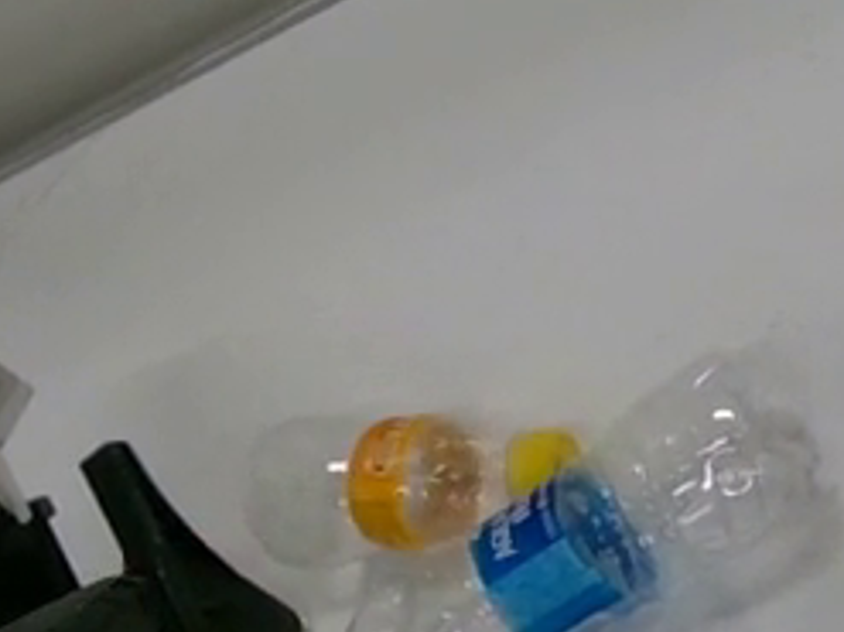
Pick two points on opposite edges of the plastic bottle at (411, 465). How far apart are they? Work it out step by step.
Physical size: about 5.3 cm
Edges: (410, 418), (413, 548)
Apparent size = sqrt((413 - 410)^2 + (548 - 418)^2) = 130 px
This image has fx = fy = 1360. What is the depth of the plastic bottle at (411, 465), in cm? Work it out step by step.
Depth = focal length * physical size / apparent size = 1360 * 5.3 / 130 = 55.4 cm
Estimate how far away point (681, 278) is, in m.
0.560
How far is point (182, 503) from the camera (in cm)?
69.3
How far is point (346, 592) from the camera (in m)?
0.605
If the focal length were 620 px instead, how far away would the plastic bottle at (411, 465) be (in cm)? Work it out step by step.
Depth = focal length * physical size / apparent size = 620 * 5.3 / 130 = 25.3 cm
